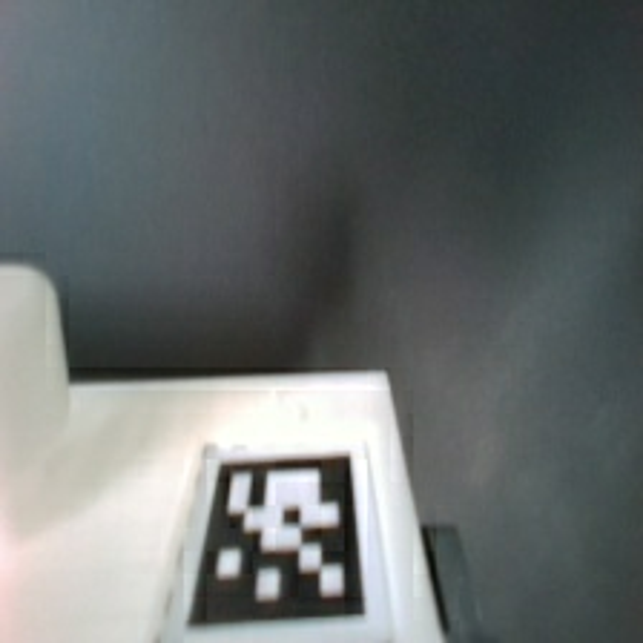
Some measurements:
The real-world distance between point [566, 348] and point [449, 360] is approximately 30 millimeters.
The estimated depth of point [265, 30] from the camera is 103 millimeters.
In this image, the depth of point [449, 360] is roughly 117 millimeters.
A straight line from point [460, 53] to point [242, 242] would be 57 millimeters long.
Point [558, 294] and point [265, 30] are 80 millimeters apart.
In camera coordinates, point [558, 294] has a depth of 113 millimeters.
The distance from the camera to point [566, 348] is 116 millimeters.
